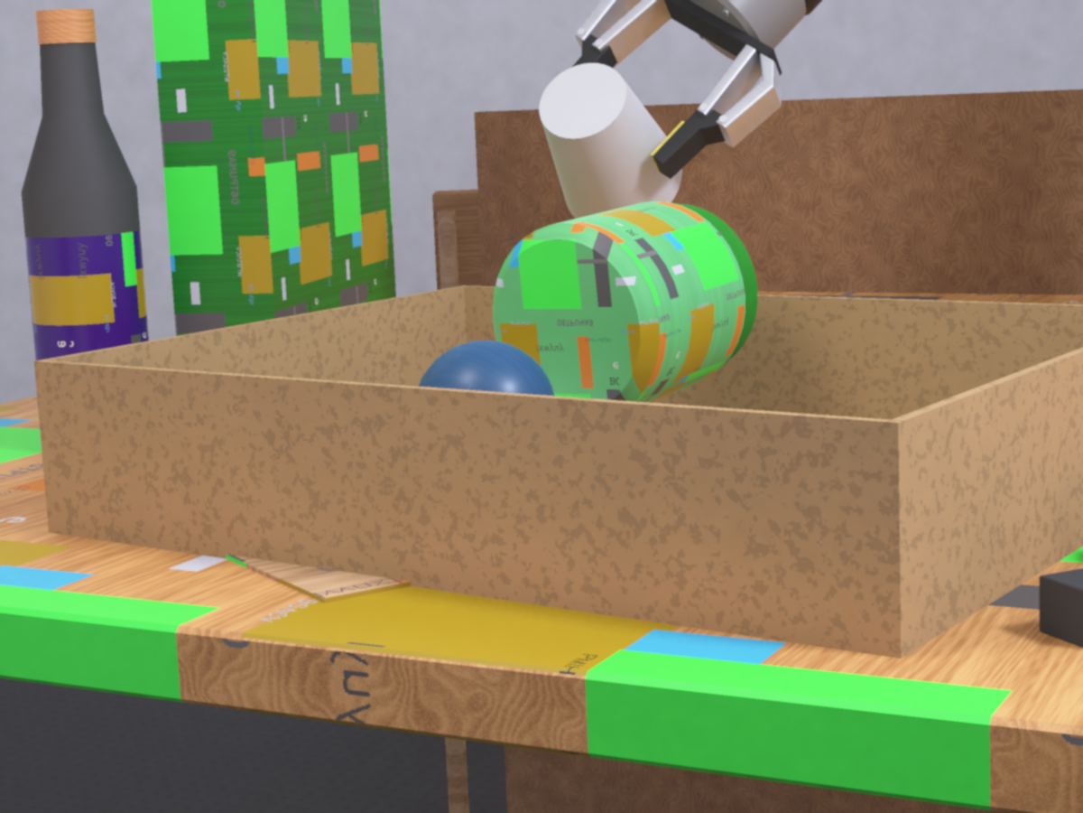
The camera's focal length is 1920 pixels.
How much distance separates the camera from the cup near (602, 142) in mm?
1053
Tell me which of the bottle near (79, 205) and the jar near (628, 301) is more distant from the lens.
bottle
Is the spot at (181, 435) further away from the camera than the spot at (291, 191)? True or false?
False.
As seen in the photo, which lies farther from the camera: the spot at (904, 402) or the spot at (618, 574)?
spot at (904, 402)
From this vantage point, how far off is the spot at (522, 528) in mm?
680
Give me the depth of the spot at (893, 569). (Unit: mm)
598
